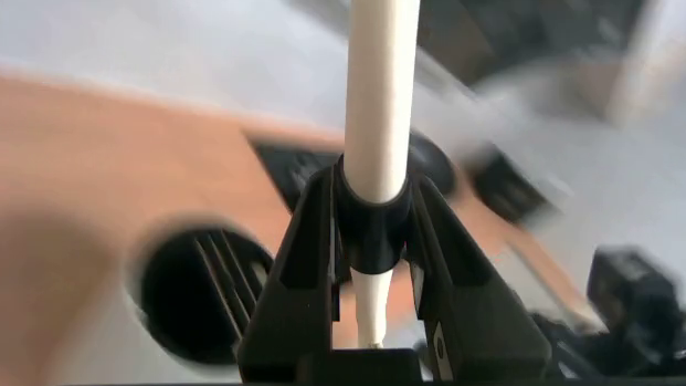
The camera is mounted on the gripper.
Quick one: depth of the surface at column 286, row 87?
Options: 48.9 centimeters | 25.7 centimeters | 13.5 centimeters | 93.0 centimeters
93.0 centimeters
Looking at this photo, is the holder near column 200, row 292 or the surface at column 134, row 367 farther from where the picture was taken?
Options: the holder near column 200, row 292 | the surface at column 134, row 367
the holder near column 200, row 292
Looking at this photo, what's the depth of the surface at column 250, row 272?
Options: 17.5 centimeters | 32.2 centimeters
32.2 centimeters
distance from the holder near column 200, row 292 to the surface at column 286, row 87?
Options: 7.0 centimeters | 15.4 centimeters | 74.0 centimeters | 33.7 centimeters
74.0 centimeters
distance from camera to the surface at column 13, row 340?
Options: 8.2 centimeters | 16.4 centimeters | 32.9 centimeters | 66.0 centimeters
32.9 centimeters
